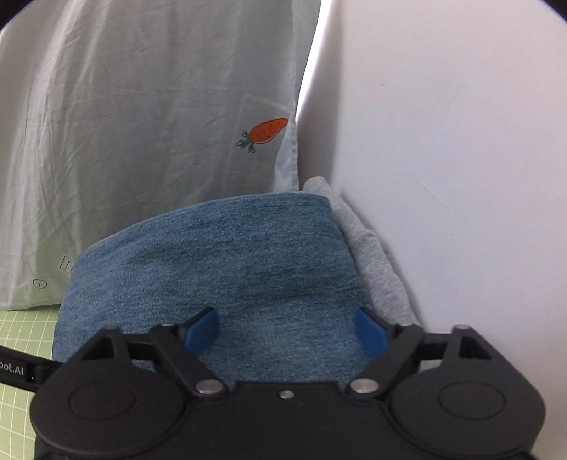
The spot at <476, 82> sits 9.2 centimeters from the camera.
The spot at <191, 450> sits 3.6 centimeters from the camera.
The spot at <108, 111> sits 20.5 centimeters from the camera.
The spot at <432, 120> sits 13.1 centimeters from the camera.
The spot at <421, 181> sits 15.3 centimeters from the camera.
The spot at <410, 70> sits 13.4 centimeters from the camera.
